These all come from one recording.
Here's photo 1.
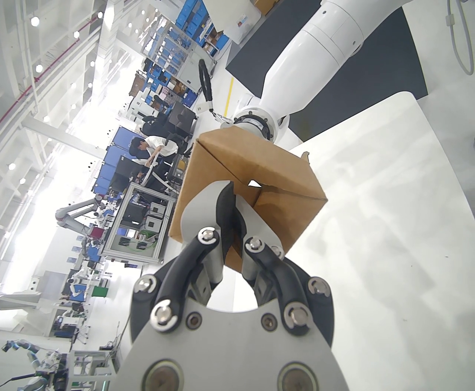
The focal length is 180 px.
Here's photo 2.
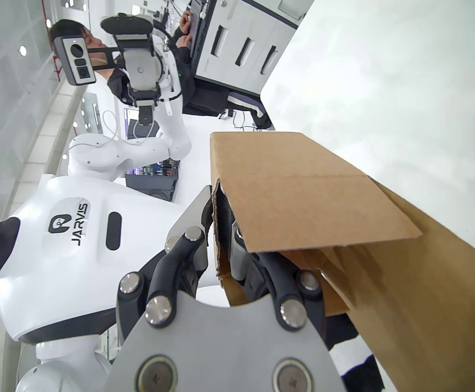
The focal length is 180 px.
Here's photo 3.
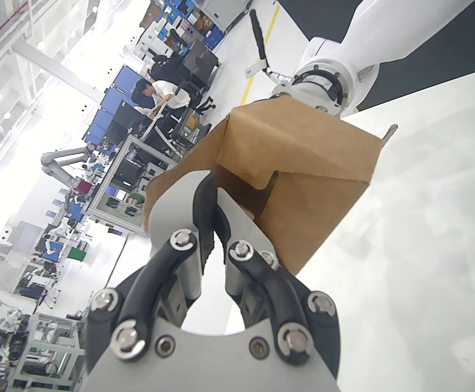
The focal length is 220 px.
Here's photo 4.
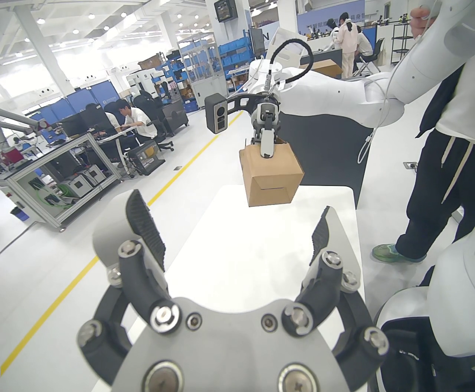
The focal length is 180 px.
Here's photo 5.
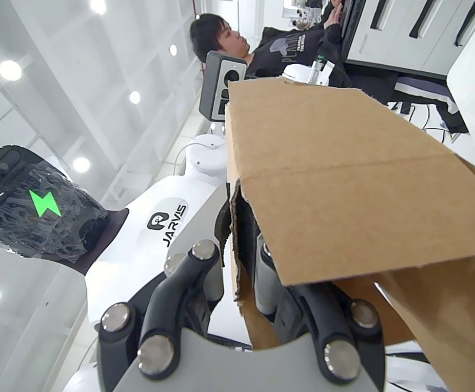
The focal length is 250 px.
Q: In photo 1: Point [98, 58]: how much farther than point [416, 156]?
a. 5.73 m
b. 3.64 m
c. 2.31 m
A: a. 5.73 m
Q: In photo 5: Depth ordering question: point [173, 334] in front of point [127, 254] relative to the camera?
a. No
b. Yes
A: b. Yes
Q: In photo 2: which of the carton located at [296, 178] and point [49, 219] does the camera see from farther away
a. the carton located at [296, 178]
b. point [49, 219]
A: b. point [49, 219]
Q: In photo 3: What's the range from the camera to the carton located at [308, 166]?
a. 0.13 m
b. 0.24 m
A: a. 0.13 m
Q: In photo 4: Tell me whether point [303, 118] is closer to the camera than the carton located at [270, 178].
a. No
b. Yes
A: a. No
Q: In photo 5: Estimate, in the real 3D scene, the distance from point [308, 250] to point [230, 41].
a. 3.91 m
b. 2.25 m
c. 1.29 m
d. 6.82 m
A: c. 1.29 m
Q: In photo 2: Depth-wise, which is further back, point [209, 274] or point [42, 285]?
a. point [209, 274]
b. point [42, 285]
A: a. point [209, 274]
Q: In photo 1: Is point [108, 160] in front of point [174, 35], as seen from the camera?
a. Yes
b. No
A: b. No
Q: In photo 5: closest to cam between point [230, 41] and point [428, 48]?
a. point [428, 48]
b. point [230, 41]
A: a. point [428, 48]
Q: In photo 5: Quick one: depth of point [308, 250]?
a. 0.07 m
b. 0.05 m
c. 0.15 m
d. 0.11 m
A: a. 0.07 m
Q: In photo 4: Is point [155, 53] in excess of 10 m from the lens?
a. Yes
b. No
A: b. No
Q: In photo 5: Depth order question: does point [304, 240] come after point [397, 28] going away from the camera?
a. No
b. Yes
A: a. No
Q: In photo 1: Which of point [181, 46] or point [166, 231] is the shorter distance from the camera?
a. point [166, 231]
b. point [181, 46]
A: a. point [166, 231]
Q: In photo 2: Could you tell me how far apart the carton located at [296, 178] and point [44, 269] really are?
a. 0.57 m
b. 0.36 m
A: b. 0.36 m
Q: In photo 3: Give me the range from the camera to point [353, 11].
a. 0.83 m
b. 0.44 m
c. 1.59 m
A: a. 0.83 m
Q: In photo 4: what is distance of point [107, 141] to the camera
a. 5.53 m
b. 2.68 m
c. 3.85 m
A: b. 2.68 m
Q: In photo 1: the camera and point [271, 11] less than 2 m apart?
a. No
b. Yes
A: b. Yes
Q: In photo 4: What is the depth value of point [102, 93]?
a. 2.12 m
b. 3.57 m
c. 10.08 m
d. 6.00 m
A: d. 6.00 m
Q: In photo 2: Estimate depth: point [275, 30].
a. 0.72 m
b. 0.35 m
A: a. 0.72 m
